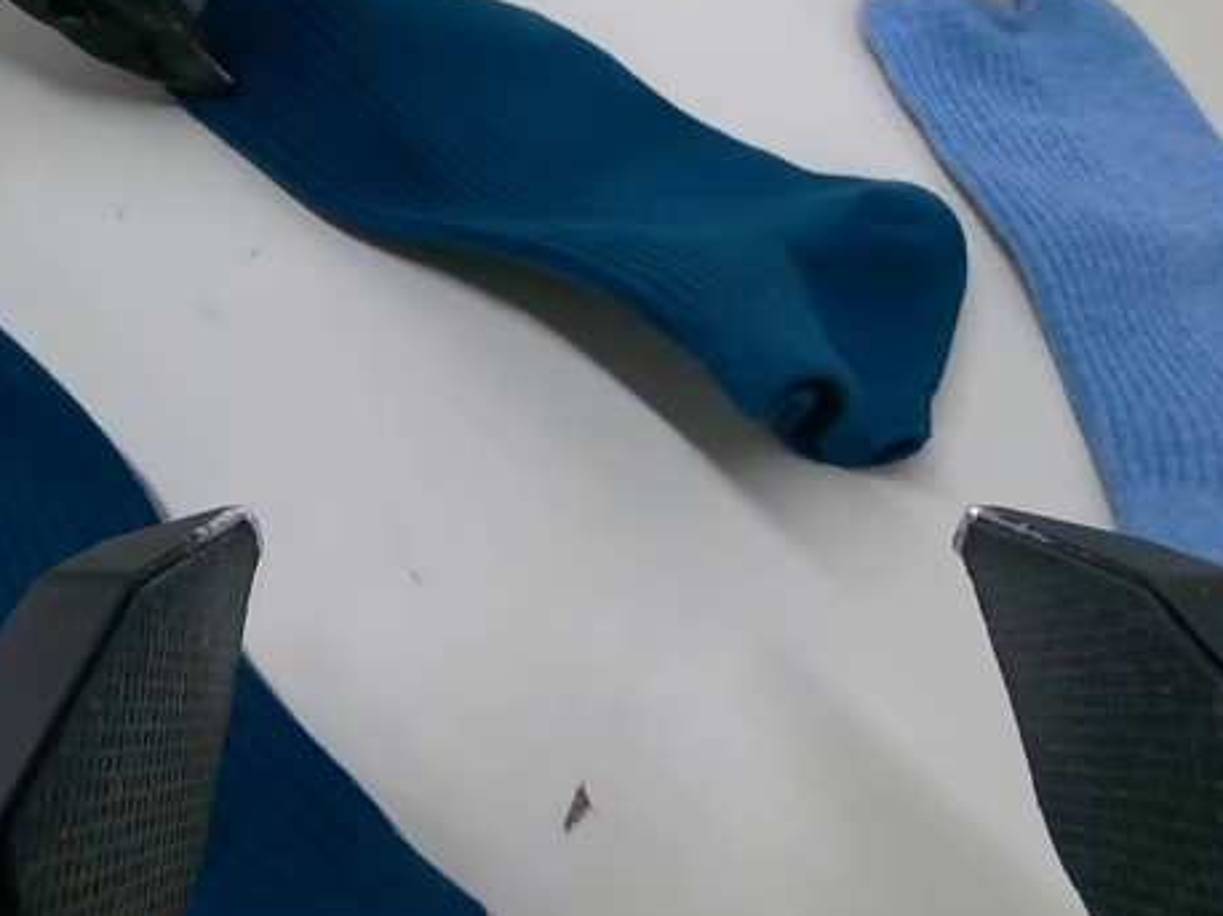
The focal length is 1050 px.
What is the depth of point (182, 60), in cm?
22.3
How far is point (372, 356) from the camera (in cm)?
19.6
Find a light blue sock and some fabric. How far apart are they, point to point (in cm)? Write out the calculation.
Light blue sock: at (1218, 351), depth ≈ 21.4 cm
Fabric: at (431, 116), depth ≈ 22.5 cm
Offset in the image plane ≈ 17.2 cm
Depth offset = 22.5 - 21.4 = 1.1 cm
Distance = sqrt(offset in the image plane^2 + depth offset^2) = sqrt(17.2^2 + 1.1^2) = 17.2 cm
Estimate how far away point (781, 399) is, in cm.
19.0
